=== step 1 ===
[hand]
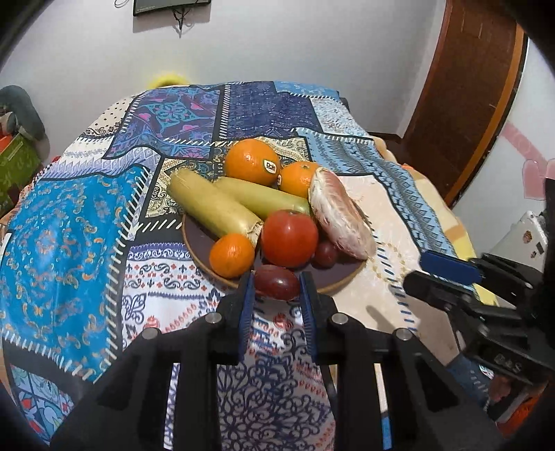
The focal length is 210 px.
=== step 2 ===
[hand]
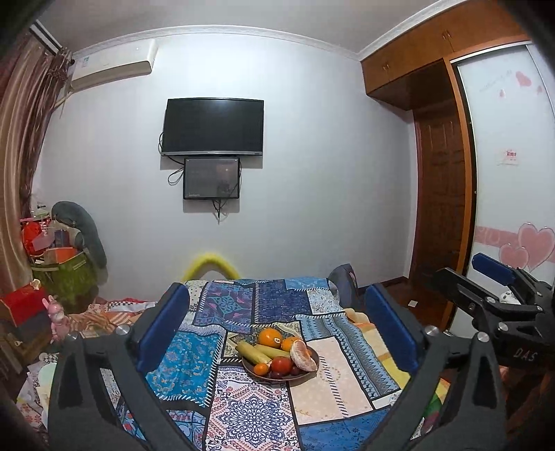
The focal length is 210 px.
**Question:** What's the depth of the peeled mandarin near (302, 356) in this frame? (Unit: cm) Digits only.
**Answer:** 42.5

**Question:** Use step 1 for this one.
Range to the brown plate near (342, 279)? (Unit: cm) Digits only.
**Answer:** 15.7

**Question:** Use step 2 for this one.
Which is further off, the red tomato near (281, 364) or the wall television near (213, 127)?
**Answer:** wall television

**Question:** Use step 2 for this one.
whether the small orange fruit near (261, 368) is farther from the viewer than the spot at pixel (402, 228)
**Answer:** Nope.

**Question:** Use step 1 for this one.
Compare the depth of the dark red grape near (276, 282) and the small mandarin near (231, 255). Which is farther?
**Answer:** small mandarin

